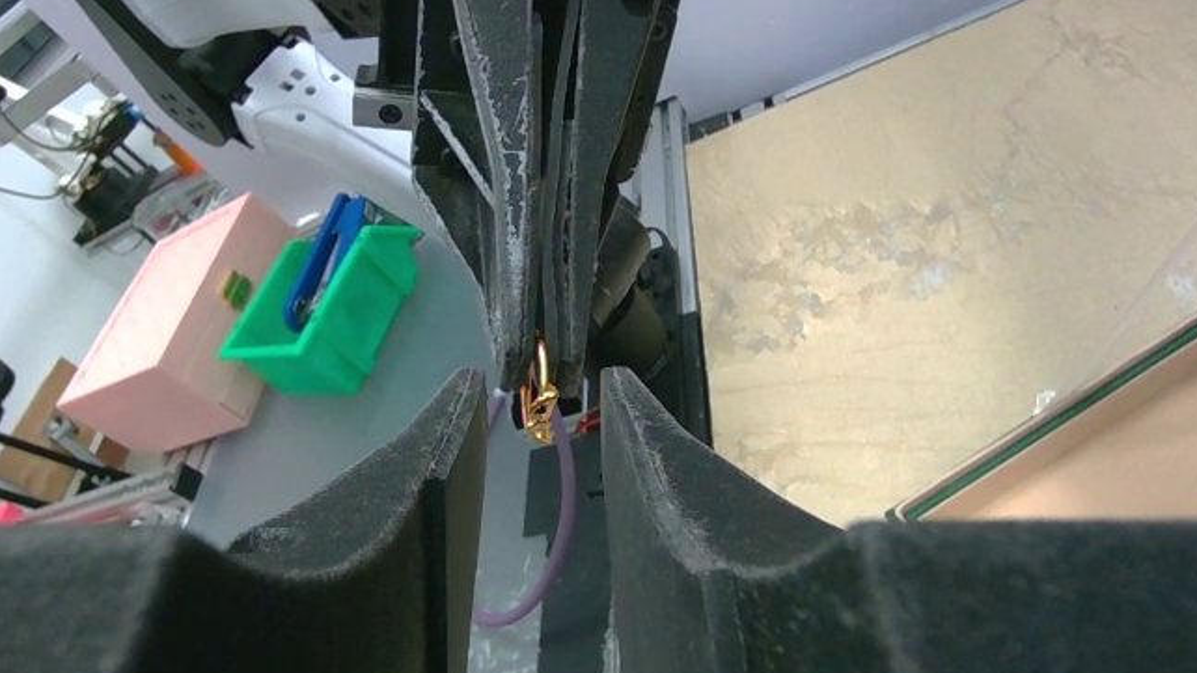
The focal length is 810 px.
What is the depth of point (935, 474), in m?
0.412
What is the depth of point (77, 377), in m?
0.799
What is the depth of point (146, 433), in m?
0.799
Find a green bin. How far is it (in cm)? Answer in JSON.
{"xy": [312, 362], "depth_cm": 68.5}
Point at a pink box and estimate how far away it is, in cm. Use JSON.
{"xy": [159, 394], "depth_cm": 74.4}
